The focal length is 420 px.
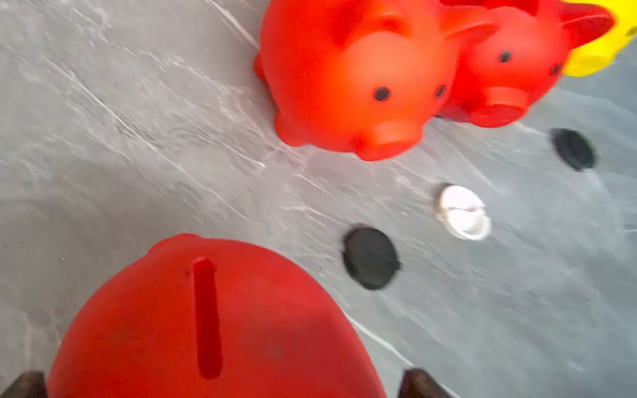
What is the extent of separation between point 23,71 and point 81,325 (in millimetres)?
187

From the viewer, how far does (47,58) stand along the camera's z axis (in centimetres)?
22.0

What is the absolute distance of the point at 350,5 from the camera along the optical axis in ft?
0.67

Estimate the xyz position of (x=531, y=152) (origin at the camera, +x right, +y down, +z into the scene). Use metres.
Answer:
(0.165, -0.038, 0.387)

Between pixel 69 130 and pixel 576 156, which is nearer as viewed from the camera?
pixel 69 130

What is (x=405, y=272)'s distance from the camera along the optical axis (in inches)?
11.13

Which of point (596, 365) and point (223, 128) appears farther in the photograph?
point (596, 365)

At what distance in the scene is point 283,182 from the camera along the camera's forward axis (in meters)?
0.27

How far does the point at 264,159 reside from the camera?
26.5cm

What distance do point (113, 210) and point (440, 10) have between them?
0.637 feet

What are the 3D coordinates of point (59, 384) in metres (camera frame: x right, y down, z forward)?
(-0.057, 0.038, 0.087)

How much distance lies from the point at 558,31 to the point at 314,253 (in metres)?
0.19

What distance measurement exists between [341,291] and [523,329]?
0.415 ft

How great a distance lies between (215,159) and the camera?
24.9 cm

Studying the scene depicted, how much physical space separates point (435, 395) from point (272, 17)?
0.20 m

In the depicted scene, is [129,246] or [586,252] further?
[586,252]

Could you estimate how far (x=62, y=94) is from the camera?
21.7 centimetres

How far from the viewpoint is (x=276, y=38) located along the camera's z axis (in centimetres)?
23.3

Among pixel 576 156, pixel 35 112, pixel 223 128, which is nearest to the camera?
pixel 35 112

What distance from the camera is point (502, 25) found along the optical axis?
266 mm

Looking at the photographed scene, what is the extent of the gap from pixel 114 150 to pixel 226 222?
75mm

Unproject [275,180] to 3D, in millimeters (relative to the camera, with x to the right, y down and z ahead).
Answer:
(-29, -12, 264)

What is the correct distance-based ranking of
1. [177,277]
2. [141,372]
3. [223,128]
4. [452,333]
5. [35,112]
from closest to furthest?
[141,372] < [177,277] < [35,112] < [223,128] < [452,333]
